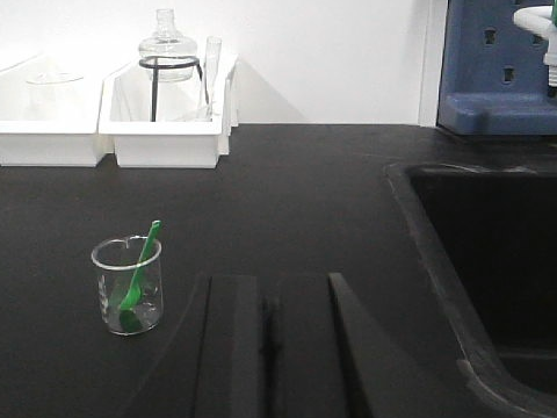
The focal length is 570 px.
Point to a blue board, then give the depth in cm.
[490, 34], 82.3 cm
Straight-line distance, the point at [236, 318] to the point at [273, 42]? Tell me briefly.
The estimated distance from the point at [273, 42] to the point at [236, 318] is 81.4 cm.
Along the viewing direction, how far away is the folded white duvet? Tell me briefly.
I don't see the folded white duvet anywhere in the frame.
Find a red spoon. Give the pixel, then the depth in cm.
I can't spot any red spoon.
